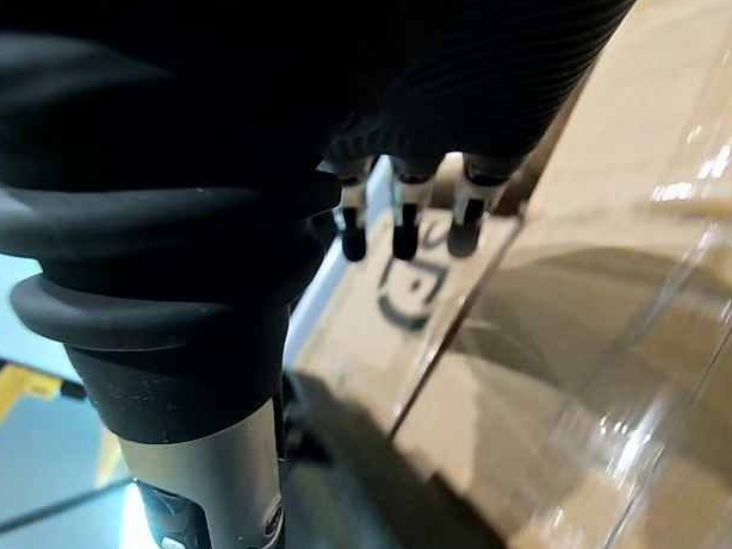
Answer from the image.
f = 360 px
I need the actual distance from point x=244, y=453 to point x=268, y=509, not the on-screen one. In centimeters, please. Straight line: 2.5 cm.
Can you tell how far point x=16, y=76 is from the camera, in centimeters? That's 3.7 cm.
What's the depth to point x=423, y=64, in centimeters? 7.4 cm, roughly.
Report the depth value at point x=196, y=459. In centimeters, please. Depth: 6.5 cm.
